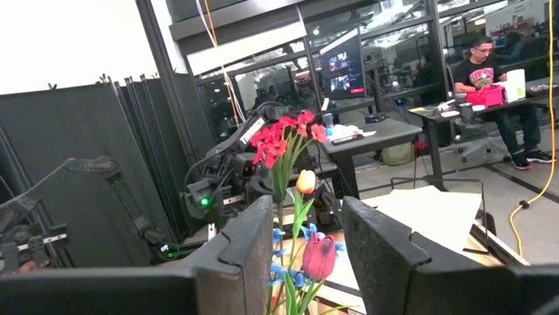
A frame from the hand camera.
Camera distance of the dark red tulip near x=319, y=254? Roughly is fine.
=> 0.31m
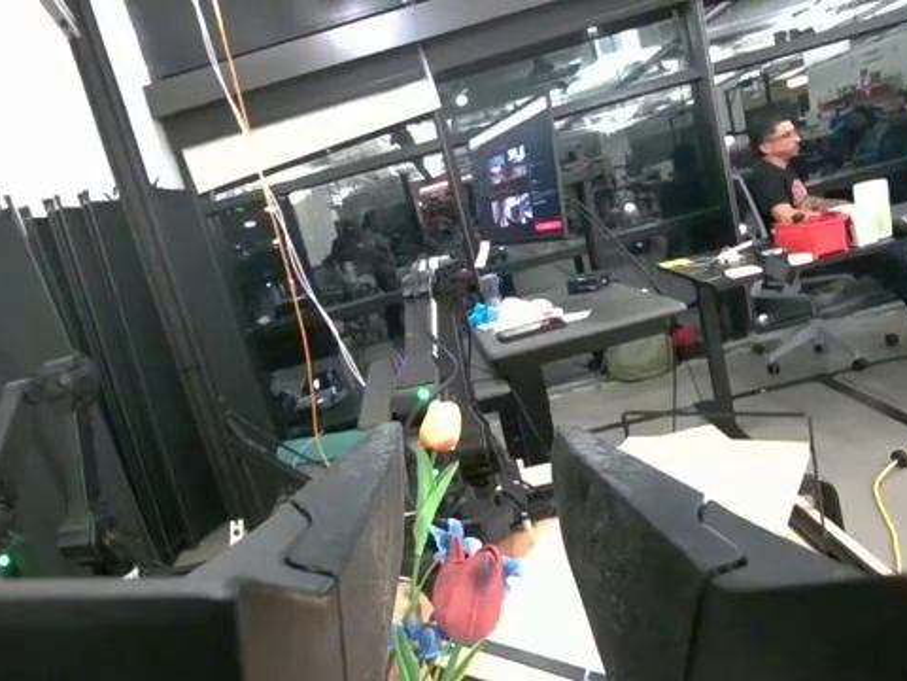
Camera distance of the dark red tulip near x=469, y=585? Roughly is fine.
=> 0.30m
